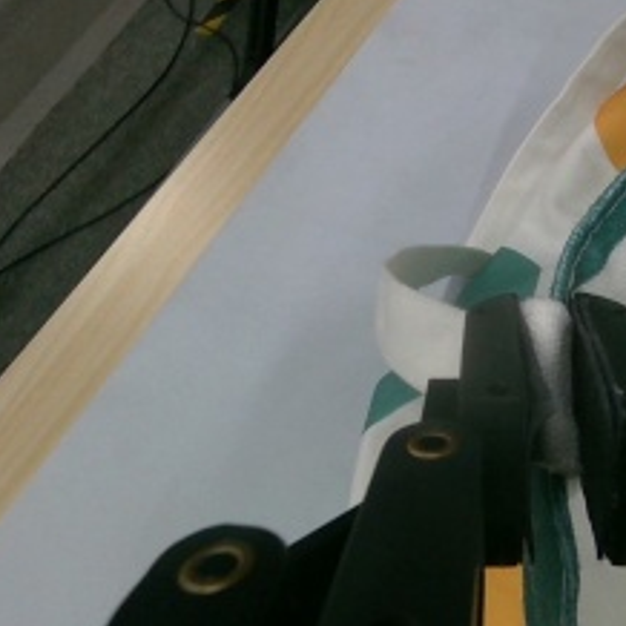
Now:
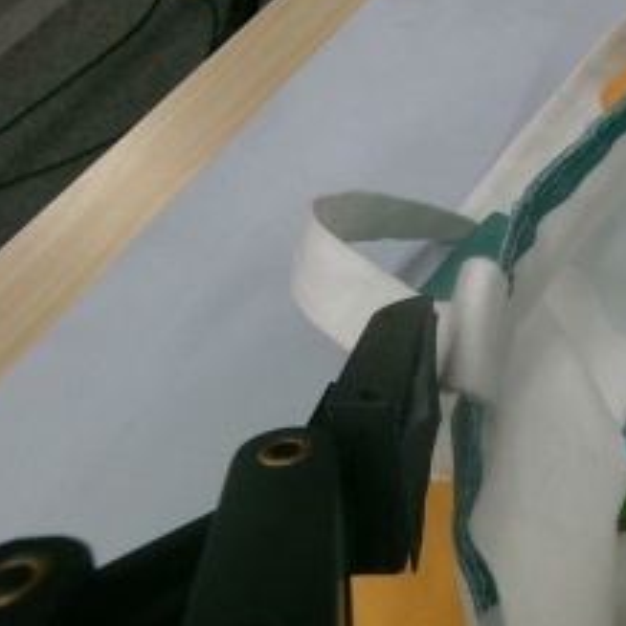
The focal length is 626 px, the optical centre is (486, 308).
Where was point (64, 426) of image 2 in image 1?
[120, 486]
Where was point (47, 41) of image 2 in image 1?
[83, 99]
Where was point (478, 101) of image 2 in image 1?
[481, 132]
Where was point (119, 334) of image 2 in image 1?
[162, 394]
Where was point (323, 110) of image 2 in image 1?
[333, 157]
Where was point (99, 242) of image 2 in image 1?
[137, 306]
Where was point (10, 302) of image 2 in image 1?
[63, 371]
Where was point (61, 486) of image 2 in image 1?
[122, 544]
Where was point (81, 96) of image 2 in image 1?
[118, 148]
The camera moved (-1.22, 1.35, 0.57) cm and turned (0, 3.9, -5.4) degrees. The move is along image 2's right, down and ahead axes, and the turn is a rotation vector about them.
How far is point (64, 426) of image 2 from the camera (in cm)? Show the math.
Match in image 1: (120, 486)
Lens distortion: small
Corrected for the turn = (120, 486) rotated by (0, -3.9, 5.4) degrees = (44, 455)
Parallax in y = 455 - 426 = 29 px
Pixels from centre = 455 - 308 = 147 px
Depth = (focal length * move down - pixels from centre * move ahead) / parallax = (626 * 1.35 - 147 * 0.57) / 29 = (845.1 - 83.79) / 29 = 761.31 / 29 = 26.3 cm
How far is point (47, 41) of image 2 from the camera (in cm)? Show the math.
Match in image 1: (83, 99)
Lens distortion: small
Corrected for the turn = (83, 99) rotated by (0, -3.9, 5.4) degrees = (43, 48)
Parallax in y = 48 - 41 = 7 px, too small to triangulate
Depth ~ 126.2 cm
